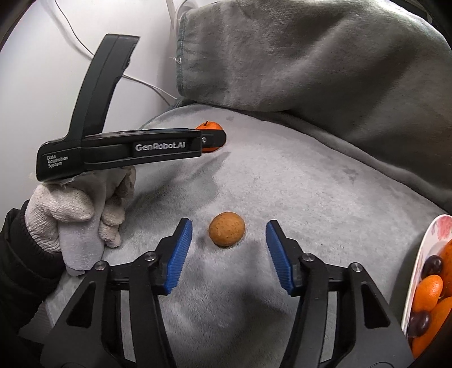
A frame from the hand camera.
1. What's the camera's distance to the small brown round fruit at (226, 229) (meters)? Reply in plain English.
The small brown round fruit at (226, 229) has a depth from the camera of 0.128 m.
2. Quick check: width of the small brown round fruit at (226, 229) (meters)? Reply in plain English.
The real width of the small brown round fruit at (226, 229) is roughly 0.029 m.
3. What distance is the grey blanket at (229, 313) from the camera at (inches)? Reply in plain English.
From the lens, the grey blanket at (229, 313) is about 3.9 in away.
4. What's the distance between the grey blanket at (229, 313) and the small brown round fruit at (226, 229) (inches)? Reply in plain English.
The distance of the grey blanket at (229, 313) from the small brown round fruit at (226, 229) is about 2.6 in.
